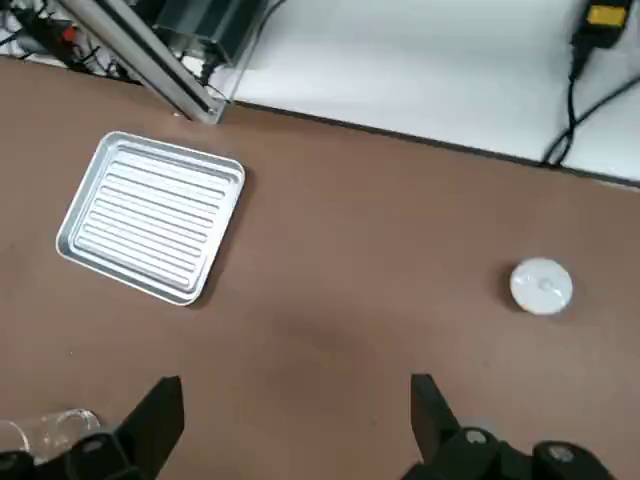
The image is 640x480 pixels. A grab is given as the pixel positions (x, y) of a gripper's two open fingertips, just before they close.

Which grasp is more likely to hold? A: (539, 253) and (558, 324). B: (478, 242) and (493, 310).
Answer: A

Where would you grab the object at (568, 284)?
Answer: [[513, 256], [555, 323]]

